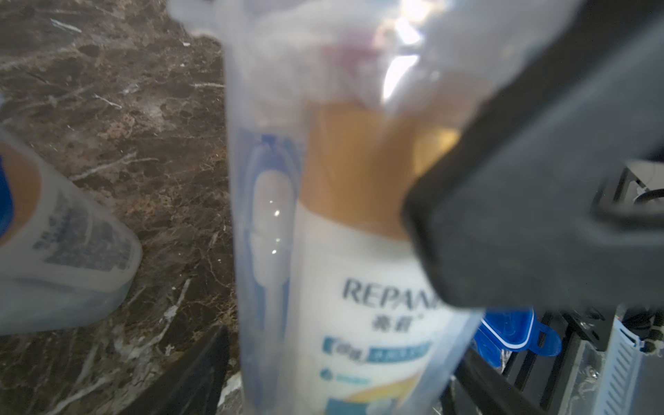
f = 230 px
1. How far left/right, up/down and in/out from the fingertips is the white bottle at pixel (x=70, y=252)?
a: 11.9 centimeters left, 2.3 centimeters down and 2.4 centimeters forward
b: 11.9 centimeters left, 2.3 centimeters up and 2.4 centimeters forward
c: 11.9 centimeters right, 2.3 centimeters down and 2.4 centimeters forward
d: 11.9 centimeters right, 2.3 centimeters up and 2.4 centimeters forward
b
